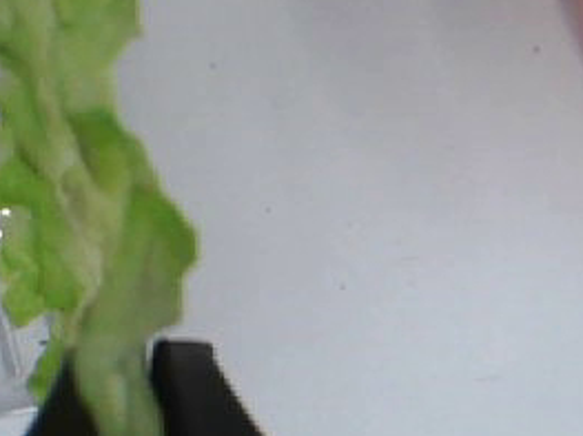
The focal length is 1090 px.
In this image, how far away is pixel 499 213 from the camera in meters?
0.233

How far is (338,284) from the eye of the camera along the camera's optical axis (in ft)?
0.767

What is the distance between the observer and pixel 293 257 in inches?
9.06

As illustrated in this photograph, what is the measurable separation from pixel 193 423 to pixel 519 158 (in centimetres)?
14.6

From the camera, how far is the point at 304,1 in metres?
0.210

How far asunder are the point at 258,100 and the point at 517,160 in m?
0.054

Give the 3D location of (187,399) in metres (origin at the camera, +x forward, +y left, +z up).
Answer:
(0.102, 0.010, -0.017)

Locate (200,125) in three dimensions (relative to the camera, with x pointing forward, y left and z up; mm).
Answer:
(216, 18, 18)

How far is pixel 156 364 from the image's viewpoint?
0.111m

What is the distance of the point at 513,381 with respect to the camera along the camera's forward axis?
249mm

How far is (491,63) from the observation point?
22.0 cm

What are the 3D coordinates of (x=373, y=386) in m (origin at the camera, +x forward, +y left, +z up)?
(0.244, -0.017, -0.036)

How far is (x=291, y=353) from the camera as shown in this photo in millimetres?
238

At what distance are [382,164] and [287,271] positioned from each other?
3.0cm

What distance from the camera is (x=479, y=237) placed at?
23.5 cm
